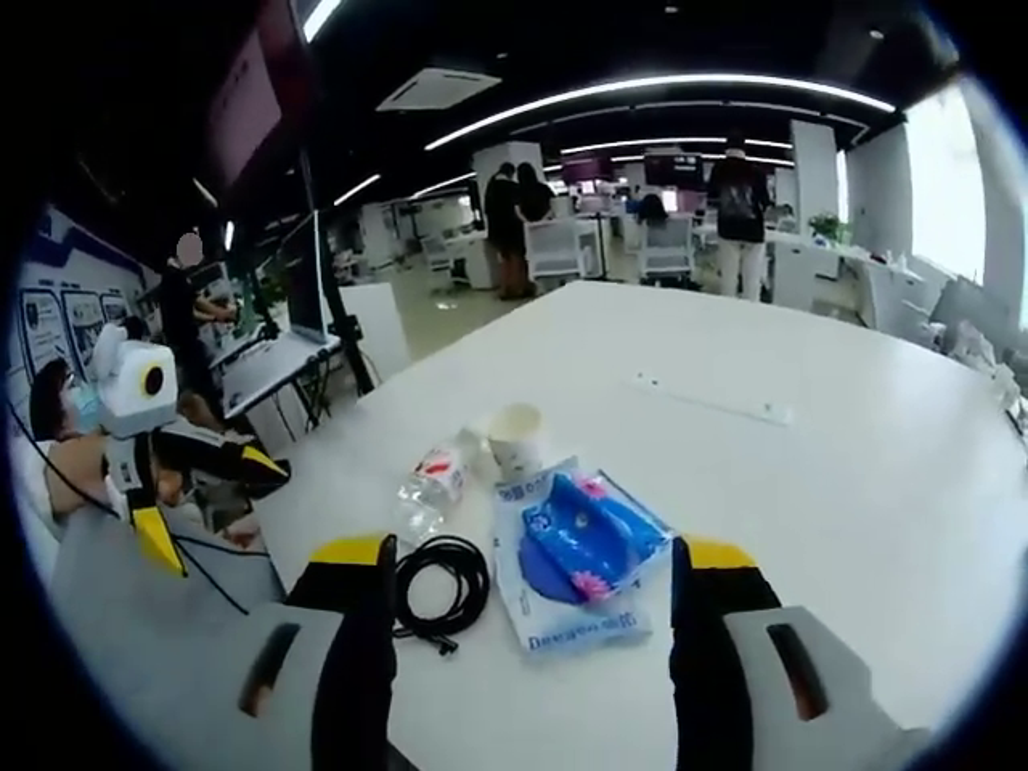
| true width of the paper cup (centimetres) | 6 |
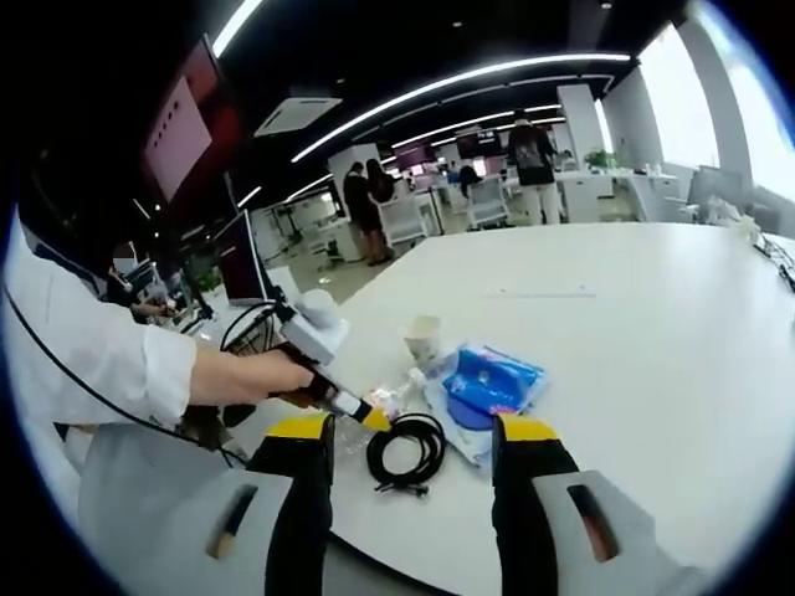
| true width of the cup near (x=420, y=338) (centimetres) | 5 |
